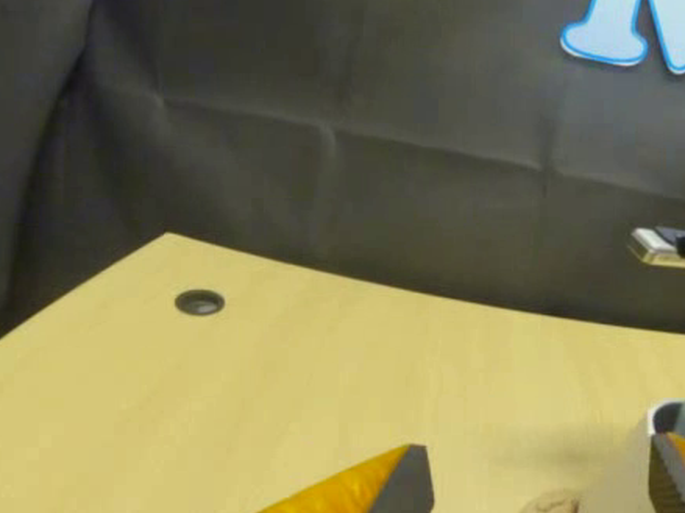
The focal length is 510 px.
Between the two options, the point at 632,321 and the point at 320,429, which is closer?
the point at 320,429

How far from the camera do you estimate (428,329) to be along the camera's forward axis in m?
0.610

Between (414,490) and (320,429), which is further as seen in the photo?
(320,429)

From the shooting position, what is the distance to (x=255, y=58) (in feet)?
2.447

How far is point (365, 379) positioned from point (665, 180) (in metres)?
0.540

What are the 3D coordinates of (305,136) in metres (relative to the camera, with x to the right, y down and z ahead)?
(-0.066, -0.205, 0.756)

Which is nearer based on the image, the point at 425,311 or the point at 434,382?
the point at 434,382

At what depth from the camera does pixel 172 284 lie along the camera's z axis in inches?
25.55

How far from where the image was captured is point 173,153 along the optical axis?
2.738 ft

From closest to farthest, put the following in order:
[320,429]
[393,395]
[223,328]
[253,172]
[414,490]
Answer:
[414,490] → [320,429] → [393,395] → [223,328] → [253,172]

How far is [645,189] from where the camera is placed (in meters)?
0.629

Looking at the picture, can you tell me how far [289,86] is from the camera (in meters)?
0.741

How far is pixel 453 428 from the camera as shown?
1.426 ft

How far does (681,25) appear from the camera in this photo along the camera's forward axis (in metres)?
0.538

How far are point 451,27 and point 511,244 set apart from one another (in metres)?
0.382

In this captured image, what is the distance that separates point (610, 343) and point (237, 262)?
0.552 metres

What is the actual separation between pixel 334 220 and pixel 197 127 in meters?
0.304

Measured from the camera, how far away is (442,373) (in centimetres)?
52.2

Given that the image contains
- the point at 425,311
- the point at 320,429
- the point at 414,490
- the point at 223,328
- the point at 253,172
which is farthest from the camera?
the point at 253,172

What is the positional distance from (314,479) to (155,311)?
31.5cm

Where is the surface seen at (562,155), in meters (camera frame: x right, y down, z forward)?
(0.311, -0.169, 0.653)

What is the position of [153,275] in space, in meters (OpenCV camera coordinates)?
(-0.271, 0.032, 0.668)

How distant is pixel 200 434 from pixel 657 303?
0.687 metres
